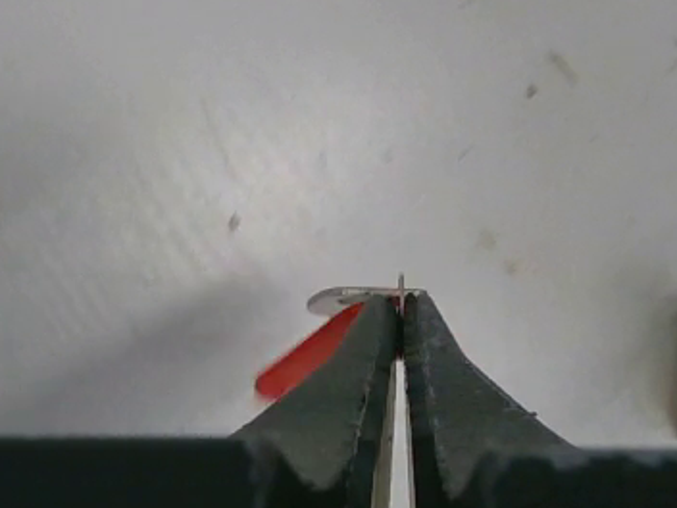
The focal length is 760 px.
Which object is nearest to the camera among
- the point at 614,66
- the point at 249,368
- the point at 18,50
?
the point at 18,50

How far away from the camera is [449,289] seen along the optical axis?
0.238 m

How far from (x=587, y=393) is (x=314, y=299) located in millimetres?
105

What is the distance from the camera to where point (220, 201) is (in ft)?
0.699

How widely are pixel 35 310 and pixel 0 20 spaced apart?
74 mm

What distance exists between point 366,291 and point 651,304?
0.113 meters

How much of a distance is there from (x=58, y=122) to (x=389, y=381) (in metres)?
0.135

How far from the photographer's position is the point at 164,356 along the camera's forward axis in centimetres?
20.8

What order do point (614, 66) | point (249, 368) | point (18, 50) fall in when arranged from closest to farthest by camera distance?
1. point (18, 50)
2. point (249, 368)
3. point (614, 66)

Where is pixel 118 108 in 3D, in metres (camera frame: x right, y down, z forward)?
(-0.058, -0.039, 0.204)

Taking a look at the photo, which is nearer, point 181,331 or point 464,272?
point 181,331

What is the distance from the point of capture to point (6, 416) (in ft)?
0.640

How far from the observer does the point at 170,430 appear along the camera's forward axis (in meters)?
0.209

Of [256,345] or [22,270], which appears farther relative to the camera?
[256,345]

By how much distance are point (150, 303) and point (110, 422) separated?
0.032 m

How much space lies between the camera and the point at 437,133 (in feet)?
0.777

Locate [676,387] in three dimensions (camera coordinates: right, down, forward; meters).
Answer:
(0.125, 0.050, 0.271)

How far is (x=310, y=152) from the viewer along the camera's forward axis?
0.729 feet

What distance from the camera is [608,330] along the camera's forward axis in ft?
0.853

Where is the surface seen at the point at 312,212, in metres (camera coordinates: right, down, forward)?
(-0.007, -0.012, 0.222)

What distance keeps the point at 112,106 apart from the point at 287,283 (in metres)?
0.068

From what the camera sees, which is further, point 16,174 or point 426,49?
point 426,49

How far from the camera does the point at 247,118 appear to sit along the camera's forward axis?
21.6cm
